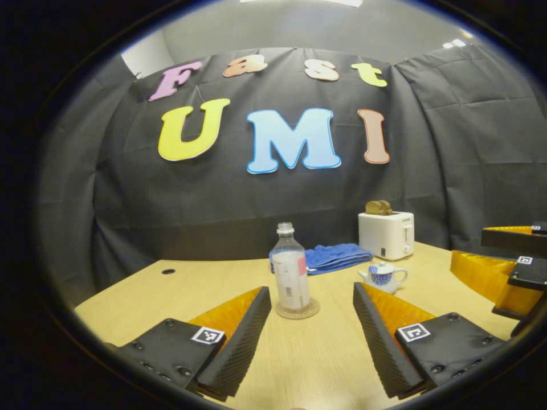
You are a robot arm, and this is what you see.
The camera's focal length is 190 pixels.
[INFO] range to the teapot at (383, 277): 26.6 centimetres.
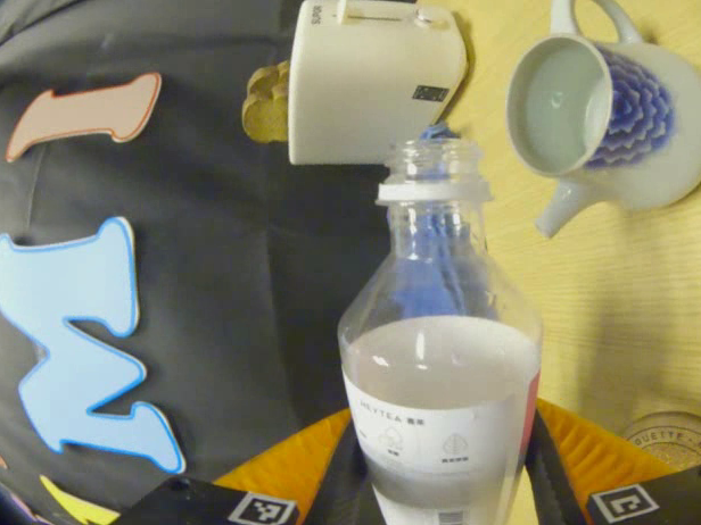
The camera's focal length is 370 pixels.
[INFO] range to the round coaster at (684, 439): 10.8 centimetres.
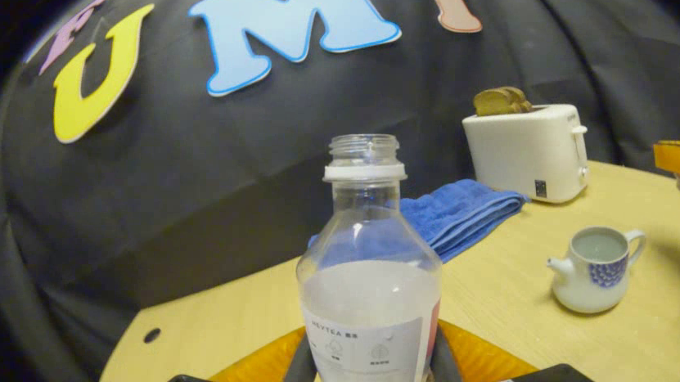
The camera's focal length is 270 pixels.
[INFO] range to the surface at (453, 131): 44.6 centimetres.
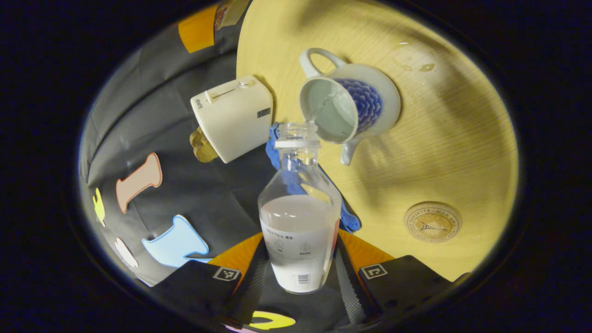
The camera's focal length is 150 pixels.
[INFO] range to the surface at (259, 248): 10.2 centimetres.
